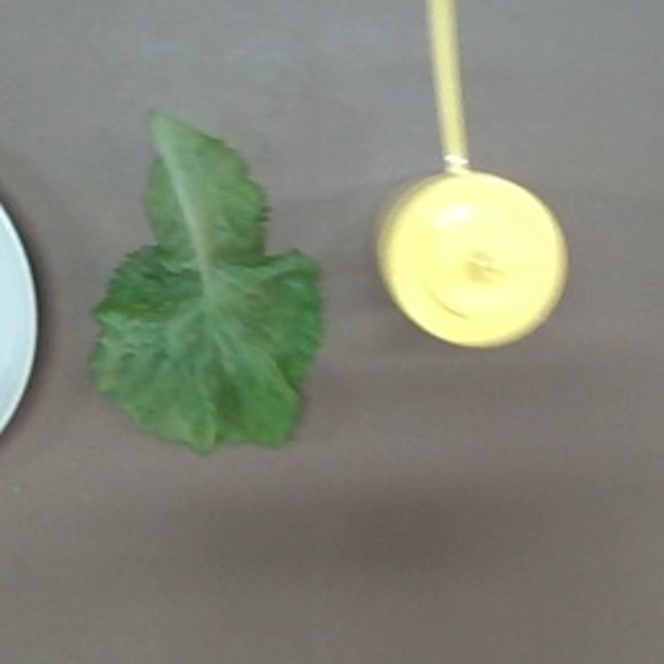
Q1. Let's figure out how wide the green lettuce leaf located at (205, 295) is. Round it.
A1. approx. 11 cm

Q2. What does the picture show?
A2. A green lettuce-like leaf lies on a brownish-grey surface between the edge of a pale round object and a round yellow object with a thin yellow stem.

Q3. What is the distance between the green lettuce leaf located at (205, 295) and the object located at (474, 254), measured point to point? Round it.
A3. approx. 18 cm

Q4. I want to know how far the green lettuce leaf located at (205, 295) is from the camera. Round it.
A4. approx. 50 cm

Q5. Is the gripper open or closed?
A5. Can't tell; no gripper is clearly visible

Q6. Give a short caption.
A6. Green leaf beside a round yellow object

